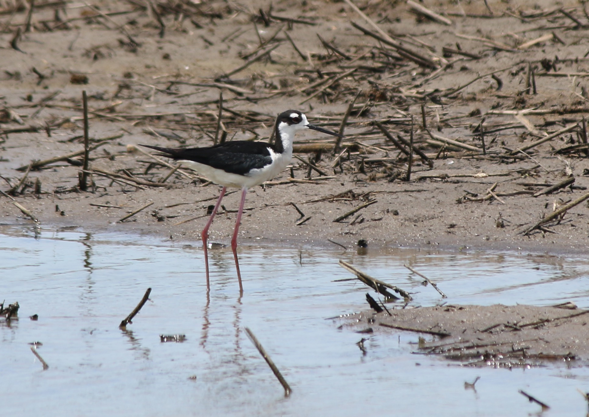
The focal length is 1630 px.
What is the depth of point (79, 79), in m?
22.734
